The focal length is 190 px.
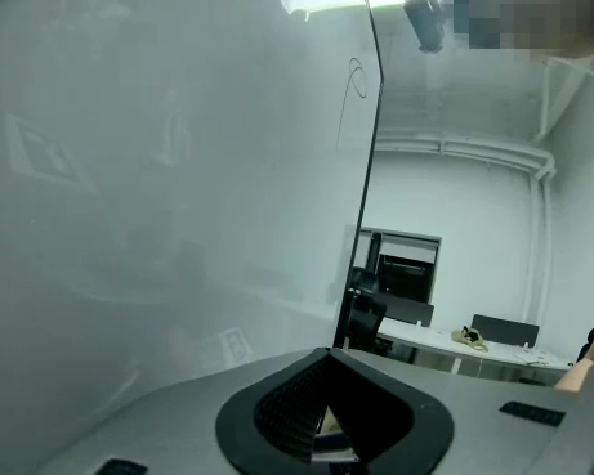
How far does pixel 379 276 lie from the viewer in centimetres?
232.8

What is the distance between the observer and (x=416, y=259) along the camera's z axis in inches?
83.22

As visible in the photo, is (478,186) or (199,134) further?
(478,186)

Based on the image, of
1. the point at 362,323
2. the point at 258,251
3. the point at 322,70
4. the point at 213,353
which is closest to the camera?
the point at 213,353

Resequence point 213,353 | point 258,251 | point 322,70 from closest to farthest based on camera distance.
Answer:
point 213,353 → point 258,251 → point 322,70

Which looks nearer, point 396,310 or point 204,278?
point 204,278

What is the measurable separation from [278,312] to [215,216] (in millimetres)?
100

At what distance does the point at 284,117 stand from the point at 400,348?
237.4 centimetres

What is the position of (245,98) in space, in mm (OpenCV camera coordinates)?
(-30, -76, 96)

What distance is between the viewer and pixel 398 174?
229.1 centimetres

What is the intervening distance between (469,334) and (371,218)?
1731mm

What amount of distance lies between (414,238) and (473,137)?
140.5 centimetres

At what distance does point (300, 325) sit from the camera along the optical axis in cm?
20.3

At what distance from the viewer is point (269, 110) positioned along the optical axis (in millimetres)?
114

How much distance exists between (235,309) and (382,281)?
251.2cm

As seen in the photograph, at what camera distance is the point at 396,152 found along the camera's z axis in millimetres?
2340

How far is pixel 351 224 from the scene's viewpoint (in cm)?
32.8

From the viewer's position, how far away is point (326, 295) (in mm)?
267

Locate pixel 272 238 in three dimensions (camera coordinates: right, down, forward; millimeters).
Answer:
(-18, 1, 139)

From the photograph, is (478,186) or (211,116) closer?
(211,116)

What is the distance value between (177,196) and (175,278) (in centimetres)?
3.5

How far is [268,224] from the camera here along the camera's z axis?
5.25 inches

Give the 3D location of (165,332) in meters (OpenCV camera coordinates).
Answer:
(-0.060, 0.041, 0.075)
